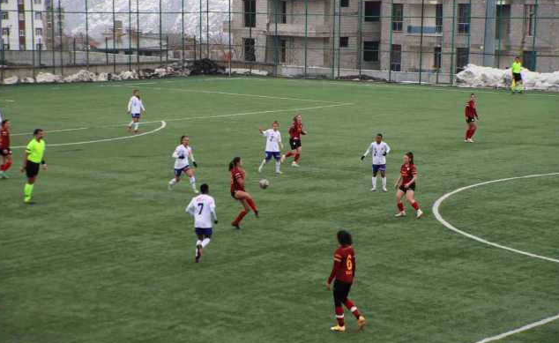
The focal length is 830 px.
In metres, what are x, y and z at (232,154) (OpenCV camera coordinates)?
(-2.02, -0.72, 35.47)

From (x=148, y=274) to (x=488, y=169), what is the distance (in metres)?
17.2

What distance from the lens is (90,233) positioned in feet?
73.9

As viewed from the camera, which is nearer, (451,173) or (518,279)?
(518,279)

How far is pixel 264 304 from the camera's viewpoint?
17.0 m

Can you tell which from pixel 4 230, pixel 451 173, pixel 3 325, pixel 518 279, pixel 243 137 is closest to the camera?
pixel 3 325

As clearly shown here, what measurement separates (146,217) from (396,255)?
7.83 m

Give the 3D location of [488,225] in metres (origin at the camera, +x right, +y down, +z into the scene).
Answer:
(5.97, 1.53, 23.60)

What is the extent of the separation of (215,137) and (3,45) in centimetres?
3755

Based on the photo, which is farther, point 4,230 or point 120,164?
point 120,164

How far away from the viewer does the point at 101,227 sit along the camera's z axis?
2309cm

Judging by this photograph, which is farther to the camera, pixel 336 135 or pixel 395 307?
pixel 336 135

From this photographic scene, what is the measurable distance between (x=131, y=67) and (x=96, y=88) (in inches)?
475

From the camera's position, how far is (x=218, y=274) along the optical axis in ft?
62.4

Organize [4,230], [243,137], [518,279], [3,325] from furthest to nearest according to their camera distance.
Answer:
[243,137] → [4,230] → [518,279] → [3,325]

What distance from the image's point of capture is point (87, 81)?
71.6 meters

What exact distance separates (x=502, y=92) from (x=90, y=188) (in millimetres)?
40724

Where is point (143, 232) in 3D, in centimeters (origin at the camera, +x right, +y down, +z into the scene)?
(-373, 167, 2267)

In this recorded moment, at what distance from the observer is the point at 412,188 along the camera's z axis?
24.3 m

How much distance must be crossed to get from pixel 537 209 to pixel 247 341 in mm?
13584

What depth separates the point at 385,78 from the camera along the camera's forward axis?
246 feet

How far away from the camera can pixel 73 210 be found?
2518 cm

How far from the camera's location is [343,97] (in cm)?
5853
